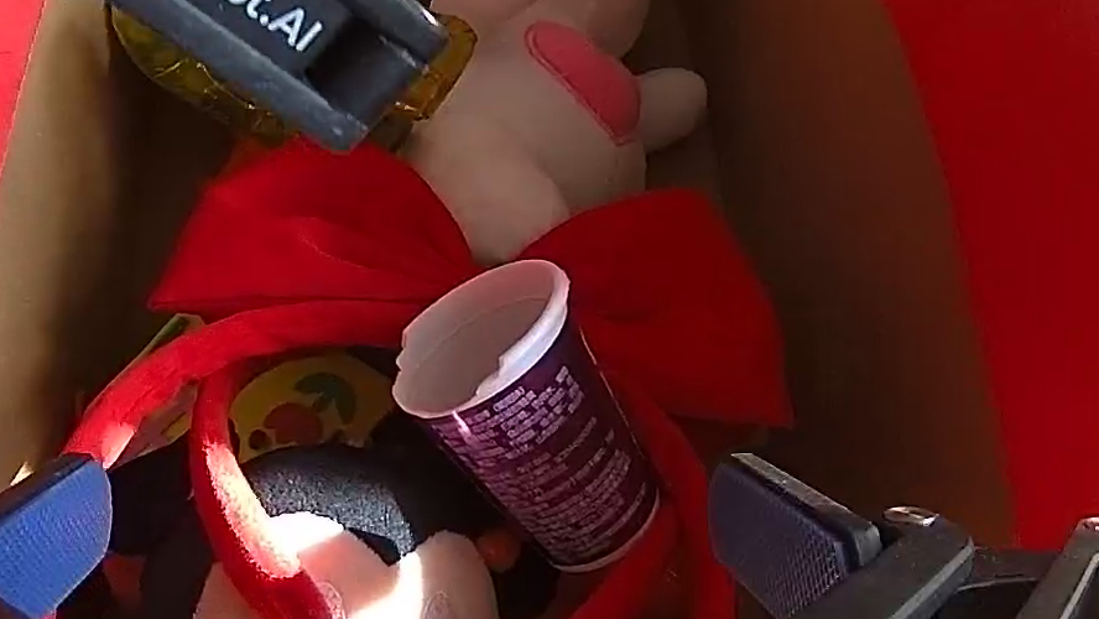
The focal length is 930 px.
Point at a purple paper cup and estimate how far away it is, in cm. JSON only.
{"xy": [526, 415], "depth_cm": 18.8}
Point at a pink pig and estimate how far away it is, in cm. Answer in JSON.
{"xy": [538, 19], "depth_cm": 31.5}
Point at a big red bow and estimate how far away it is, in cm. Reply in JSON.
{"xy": [340, 229], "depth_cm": 25.2}
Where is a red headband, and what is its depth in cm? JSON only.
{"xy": [254, 514], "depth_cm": 18.8}
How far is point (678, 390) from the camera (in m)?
0.221
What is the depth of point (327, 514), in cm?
20.0
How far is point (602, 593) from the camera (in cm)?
20.5
